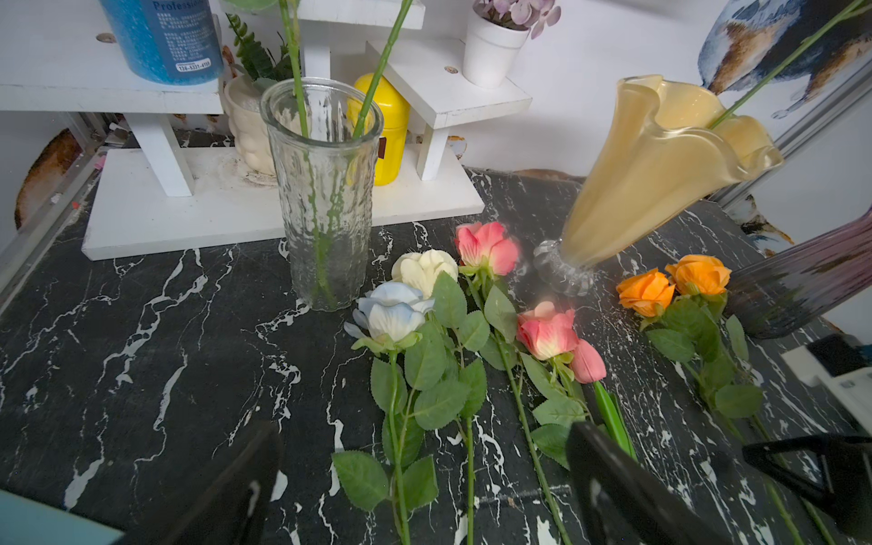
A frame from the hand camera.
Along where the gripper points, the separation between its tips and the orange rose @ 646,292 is 28.6cm.
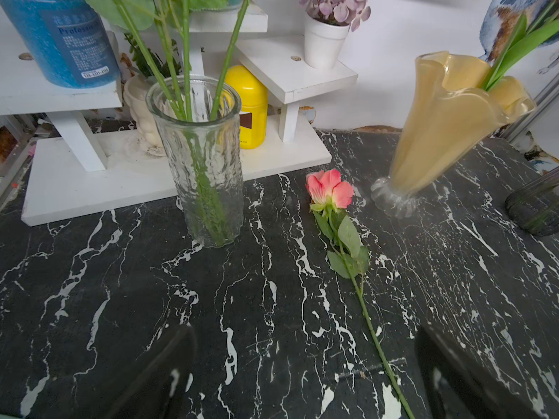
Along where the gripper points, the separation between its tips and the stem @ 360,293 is 17.8cm.
